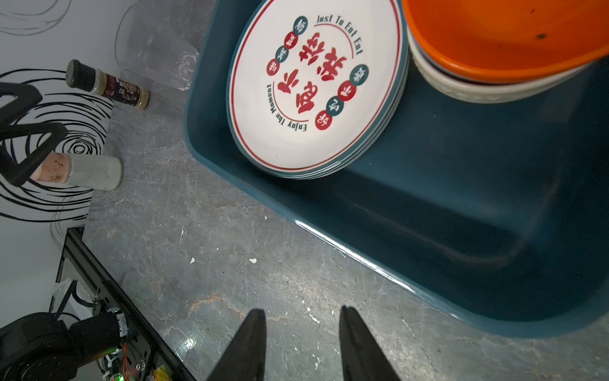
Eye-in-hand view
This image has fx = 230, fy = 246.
The image puts the spot at pixel (248, 377) at a depth of 7 cm.
From the viewpoint of this photo, the spot at pixel (32, 256) is 53 cm away.
The vector from the spot at pixel (270, 299) to the spot at pixel (248, 377) has a length of 23 cm.
The distance from the camera to the spot at pixel (374, 320) is 23 cm.
The spot at pixel (143, 145) is at a depth of 43 cm.
The distance from the camera to the spot at pixel (133, 315) comes out to 41 cm.
